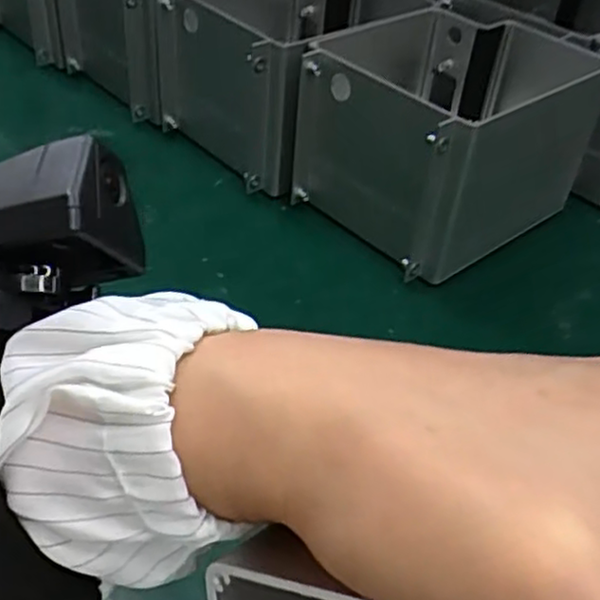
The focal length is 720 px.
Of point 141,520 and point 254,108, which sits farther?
point 254,108

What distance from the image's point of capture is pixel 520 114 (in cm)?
38.9

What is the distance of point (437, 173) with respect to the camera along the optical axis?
15.36 inches

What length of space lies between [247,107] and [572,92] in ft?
0.676

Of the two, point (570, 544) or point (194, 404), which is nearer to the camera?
point (570, 544)

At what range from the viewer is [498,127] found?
382mm

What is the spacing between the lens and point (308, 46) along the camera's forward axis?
16.66 inches

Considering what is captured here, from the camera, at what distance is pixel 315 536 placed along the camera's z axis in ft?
0.425

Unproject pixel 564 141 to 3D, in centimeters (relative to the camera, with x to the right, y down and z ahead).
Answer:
(16.6, -10.0, 45.2)

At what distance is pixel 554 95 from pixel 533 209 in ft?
0.309

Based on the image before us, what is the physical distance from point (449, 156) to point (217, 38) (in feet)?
0.646

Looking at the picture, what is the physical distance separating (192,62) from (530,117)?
240mm

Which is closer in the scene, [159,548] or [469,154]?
[159,548]

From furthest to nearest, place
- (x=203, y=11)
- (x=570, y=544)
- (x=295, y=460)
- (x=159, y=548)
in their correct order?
1. (x=203, y=11)
2. (x=159, y=548)
3. (x=295, y=460)
4. (x=570, y=544)

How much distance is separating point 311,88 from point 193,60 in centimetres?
11.9

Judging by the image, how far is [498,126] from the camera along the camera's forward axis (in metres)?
0.382

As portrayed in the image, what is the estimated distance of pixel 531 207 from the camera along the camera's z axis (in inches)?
18.56

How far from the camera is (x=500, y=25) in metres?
0.477

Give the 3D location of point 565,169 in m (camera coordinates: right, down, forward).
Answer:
(0.177, -0.087, 0.478)

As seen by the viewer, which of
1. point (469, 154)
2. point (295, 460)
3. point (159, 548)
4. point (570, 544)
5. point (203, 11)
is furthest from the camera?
point (203, 11)

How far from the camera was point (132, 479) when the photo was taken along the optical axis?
0.139 metres

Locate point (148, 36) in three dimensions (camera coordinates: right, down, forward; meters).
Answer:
(-0.108, -0.188, 0.513)
